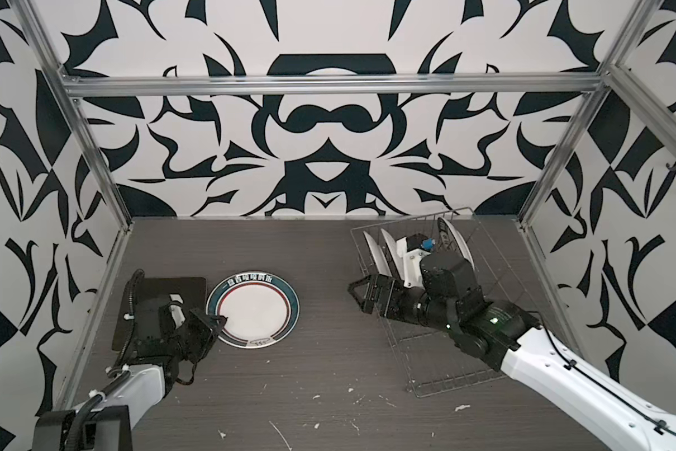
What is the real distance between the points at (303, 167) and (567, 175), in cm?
69.2
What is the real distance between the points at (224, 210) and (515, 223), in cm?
87.1
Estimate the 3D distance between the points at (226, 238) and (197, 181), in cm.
18.1
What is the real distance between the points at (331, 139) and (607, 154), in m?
0.64
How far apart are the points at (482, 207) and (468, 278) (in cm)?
78.6
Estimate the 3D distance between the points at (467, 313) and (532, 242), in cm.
82.4
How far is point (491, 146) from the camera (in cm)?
111.2
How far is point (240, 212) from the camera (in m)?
1.27
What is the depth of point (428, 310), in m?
0.63
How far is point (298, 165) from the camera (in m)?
1.16
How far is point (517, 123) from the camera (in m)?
1.06
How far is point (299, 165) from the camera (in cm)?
115.4
